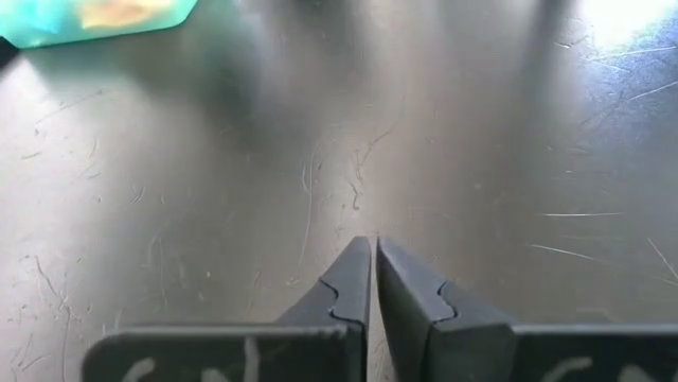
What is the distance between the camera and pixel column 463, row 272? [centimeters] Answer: 16.8 centimeters.
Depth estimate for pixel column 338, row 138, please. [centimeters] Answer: 24.0 centimeters.
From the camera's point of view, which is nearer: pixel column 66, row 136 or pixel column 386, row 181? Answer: Pixel column 386, row 181.
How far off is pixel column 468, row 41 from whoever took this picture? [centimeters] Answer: 28.4 centimeters.
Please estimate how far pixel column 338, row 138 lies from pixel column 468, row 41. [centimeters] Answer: 14.6 centimeters.
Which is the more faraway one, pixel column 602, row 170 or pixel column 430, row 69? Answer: Pixel column 430, row 69.
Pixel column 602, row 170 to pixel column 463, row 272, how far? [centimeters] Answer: 10.2 centimeters.
